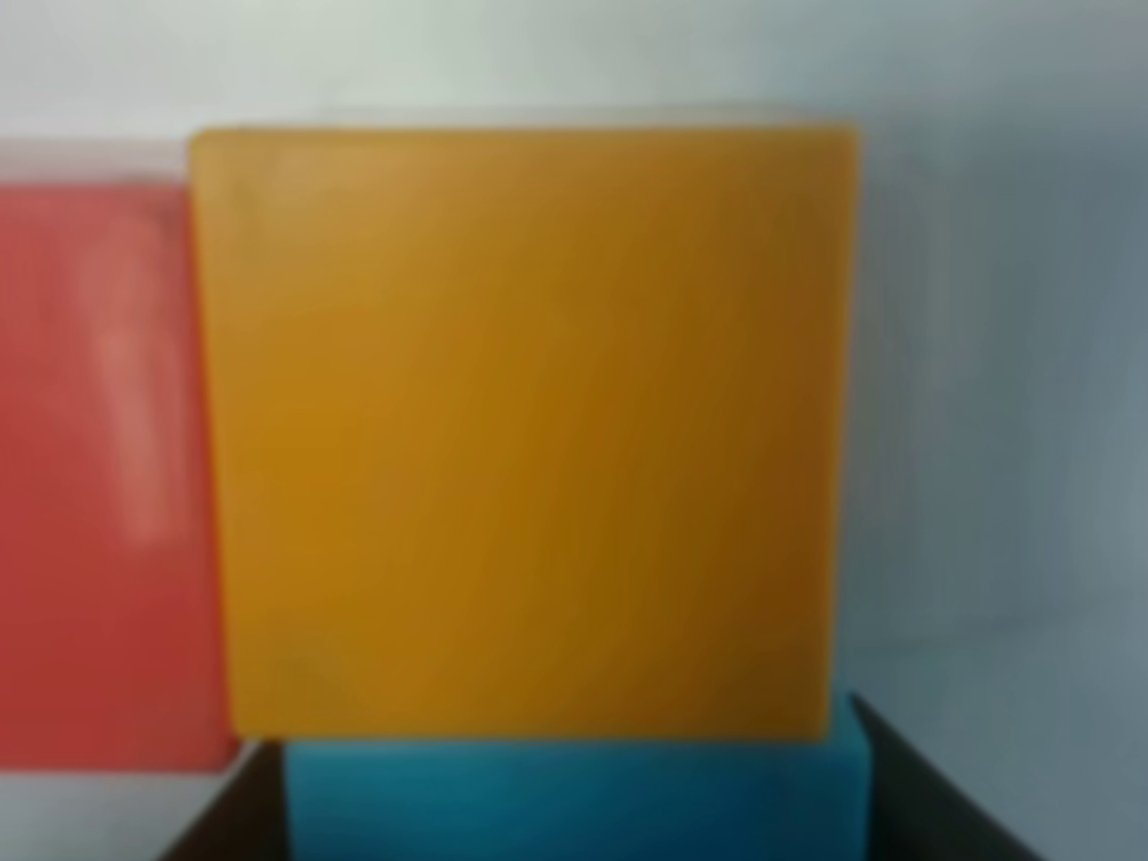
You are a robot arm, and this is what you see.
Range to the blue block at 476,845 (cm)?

The blue block at 476,845 sits about 9.2 cm away.

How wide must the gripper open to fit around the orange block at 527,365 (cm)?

Close to 3.9 cm.

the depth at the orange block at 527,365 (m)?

Approximately 0.080 m.

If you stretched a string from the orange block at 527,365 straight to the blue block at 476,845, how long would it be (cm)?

Close to 3.6 cm.

